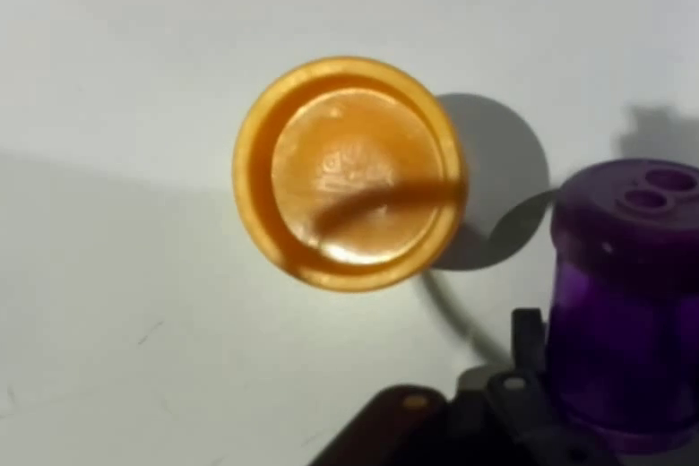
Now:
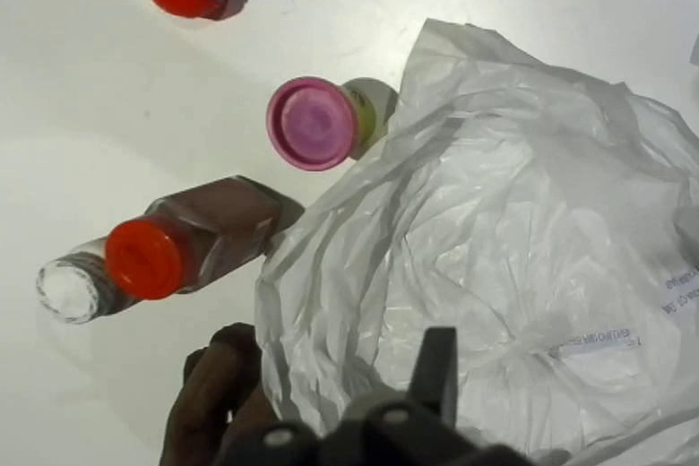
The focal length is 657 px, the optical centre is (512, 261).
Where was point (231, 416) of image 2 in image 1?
out of view
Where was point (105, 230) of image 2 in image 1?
out of view
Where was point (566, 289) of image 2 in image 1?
out of view
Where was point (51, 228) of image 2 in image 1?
out of view
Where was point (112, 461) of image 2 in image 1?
out of view
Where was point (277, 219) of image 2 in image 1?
out of view
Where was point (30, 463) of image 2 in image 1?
out of view
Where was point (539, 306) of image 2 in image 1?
out of view
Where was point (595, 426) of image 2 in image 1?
out of view
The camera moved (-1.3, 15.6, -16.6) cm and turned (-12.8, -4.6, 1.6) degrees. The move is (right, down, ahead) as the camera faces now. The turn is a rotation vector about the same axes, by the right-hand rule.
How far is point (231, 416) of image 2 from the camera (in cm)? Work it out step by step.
In image 1: out of view, so can't triangulate
Depth by eye ≈ 44.1 cm
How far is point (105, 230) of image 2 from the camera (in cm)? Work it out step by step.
In image 1: out of view, so can't triangulate
Depth by eye ≈ 46.2 cm
